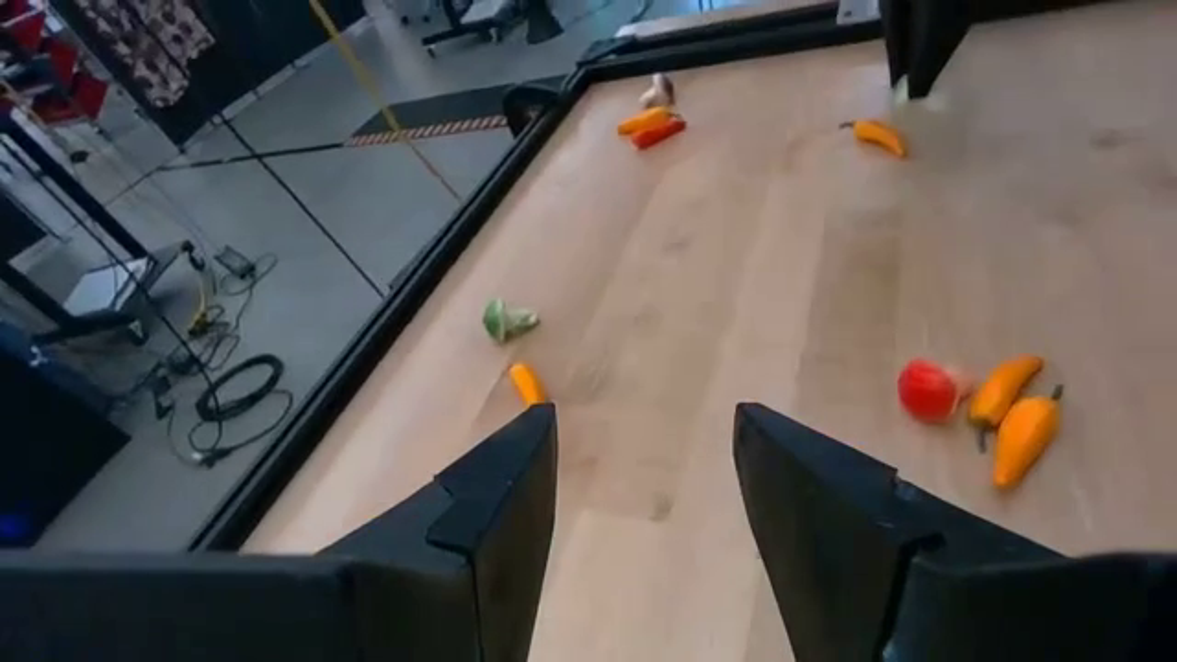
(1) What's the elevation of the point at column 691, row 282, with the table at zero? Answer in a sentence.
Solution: It's 0.0 inches up.
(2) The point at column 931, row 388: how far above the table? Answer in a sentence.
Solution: Its height is 0.9 inches.
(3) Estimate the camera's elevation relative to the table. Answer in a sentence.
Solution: It's 10.4 inches up.
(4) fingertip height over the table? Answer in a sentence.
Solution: I'd estimate 6.9 inches.
